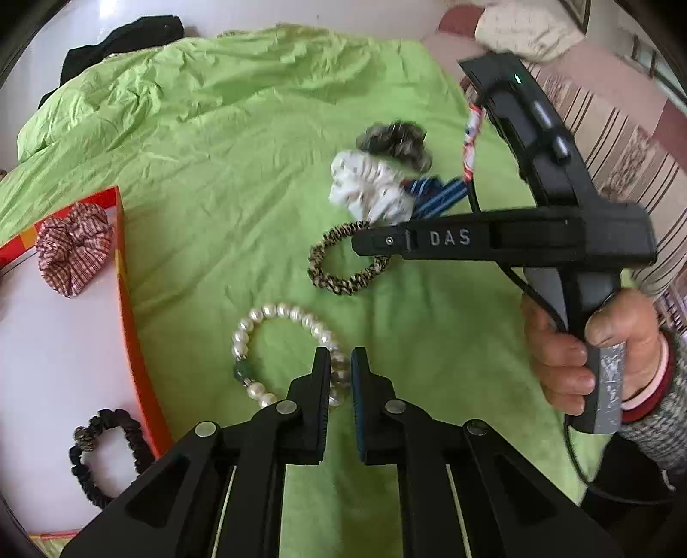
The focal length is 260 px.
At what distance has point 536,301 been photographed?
10.4cm

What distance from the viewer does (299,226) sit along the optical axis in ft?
0.683

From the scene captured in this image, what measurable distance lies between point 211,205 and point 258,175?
6.7 cm

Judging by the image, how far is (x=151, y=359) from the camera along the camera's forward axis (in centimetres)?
11.9

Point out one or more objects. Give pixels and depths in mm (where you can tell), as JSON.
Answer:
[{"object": "red-rimmed tray", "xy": [71, 358]}, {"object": "red plaid scrunchie", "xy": [73, 253]}, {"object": "black hair tie", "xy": [107, 455]}, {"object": "pearl bracelet", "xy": [284, 344]}, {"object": "green bedsheet", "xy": [241, 163], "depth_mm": 259}]

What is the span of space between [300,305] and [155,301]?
0.099m

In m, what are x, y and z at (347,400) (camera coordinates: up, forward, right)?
(-0.056, 0.123, 0.003)

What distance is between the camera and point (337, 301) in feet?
0.553

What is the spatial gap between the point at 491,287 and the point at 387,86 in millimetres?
535

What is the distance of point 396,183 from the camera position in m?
0.231

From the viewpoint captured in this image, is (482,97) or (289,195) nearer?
(482,97)

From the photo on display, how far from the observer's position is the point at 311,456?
6.6 cm

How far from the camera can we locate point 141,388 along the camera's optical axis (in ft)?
0.292

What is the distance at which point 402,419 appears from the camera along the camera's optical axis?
7.3cm

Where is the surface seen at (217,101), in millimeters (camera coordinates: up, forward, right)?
(342, 357, -228)

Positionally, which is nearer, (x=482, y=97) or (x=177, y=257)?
(x=482, y=97)

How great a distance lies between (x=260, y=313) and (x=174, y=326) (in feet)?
0.182

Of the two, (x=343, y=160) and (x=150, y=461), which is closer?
(x=150, y=461)
